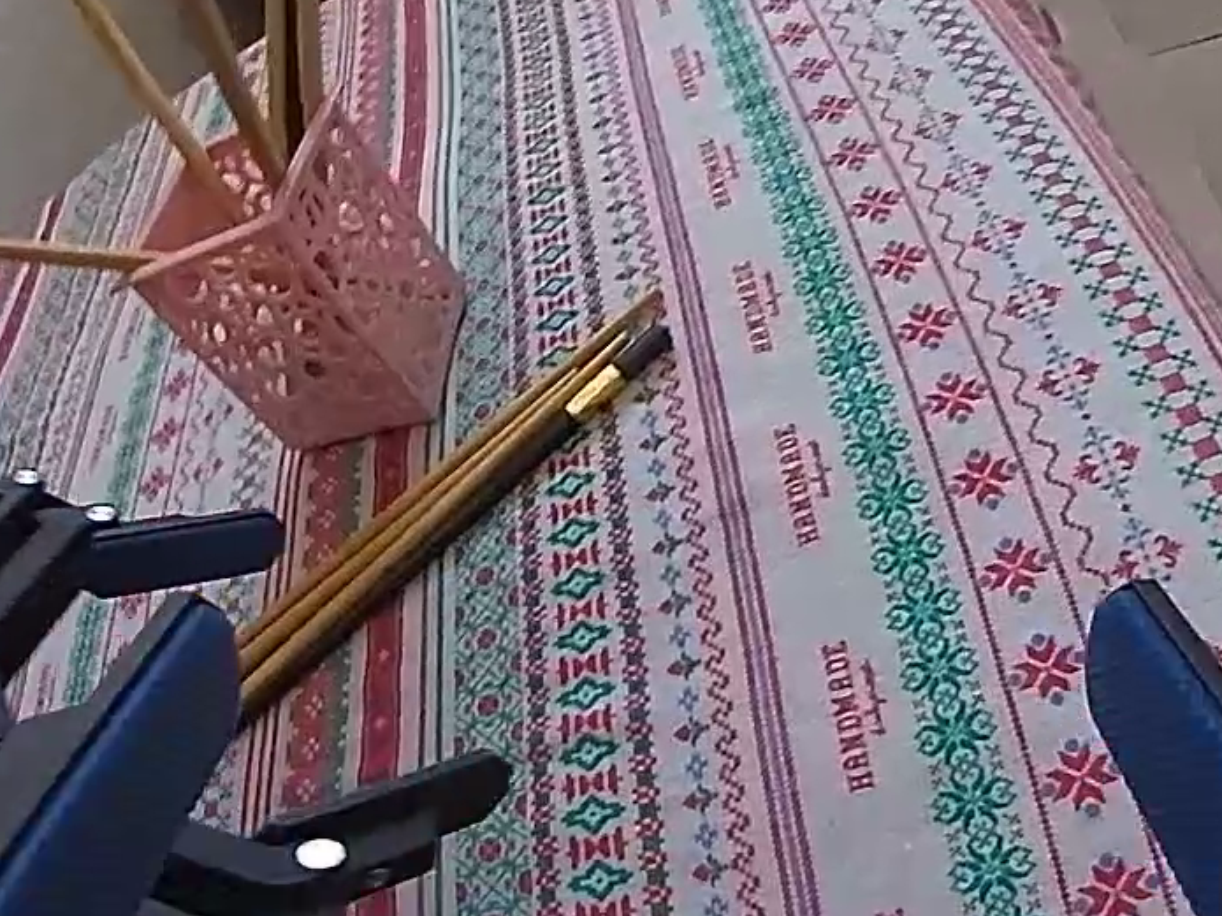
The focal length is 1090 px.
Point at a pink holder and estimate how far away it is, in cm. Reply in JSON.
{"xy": [317, 298], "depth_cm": 33.6}
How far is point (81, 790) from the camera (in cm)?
7.6
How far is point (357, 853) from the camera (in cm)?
17.5
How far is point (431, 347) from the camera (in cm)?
38.4
